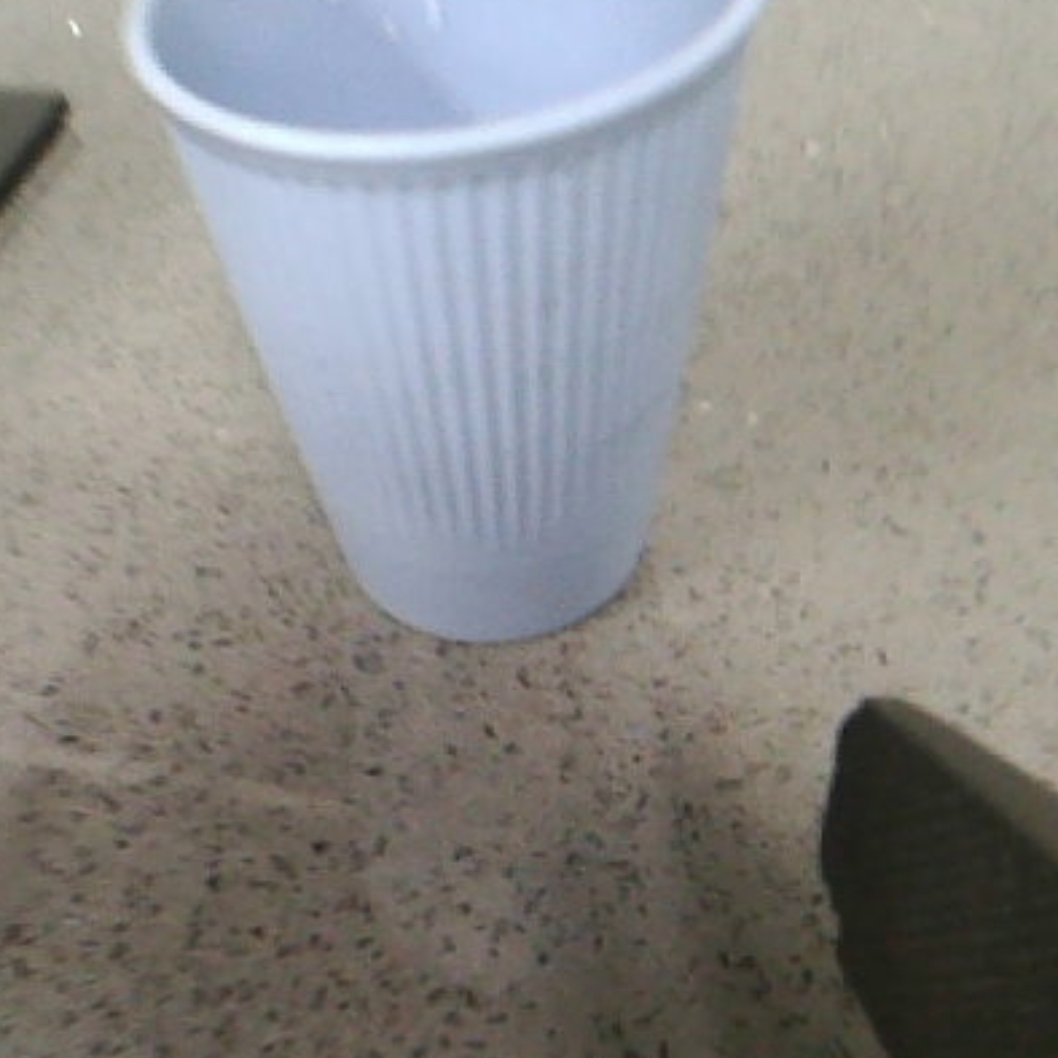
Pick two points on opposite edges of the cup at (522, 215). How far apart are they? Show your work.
True size ≈ 6.9 cm
Opposite edges: (250, 334), (735, 123)
Size in pixels = sqrt((735 - 250)^2 + (334 - 123)^2) = 529 px
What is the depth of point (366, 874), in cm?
19.7
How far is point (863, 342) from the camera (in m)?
0.264
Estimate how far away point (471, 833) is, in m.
0.199
